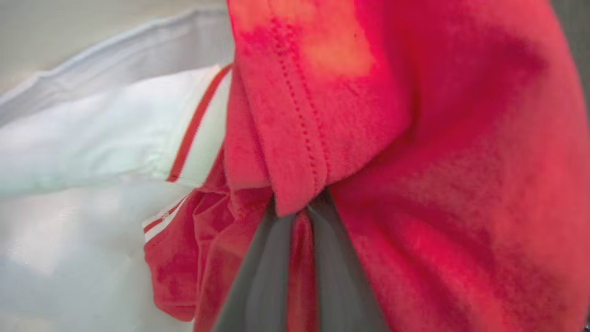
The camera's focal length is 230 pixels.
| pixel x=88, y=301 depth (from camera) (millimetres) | 132 |
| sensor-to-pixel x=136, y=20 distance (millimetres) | 197 |
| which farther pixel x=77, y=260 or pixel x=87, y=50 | pixel x=87, y=50 |
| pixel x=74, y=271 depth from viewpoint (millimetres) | 129 |
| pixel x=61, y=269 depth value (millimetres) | 125 |
